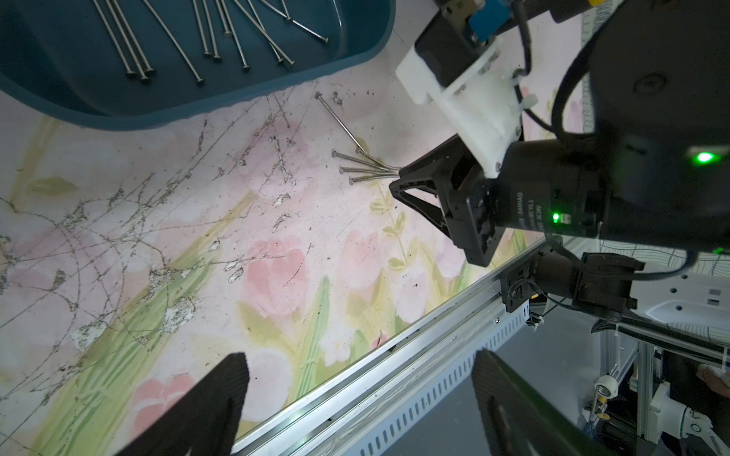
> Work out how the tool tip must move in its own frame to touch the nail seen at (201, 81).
Left 12.1 cm, up 9.0 cm and forward 15.8 cm.
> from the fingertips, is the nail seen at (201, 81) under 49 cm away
Yes.
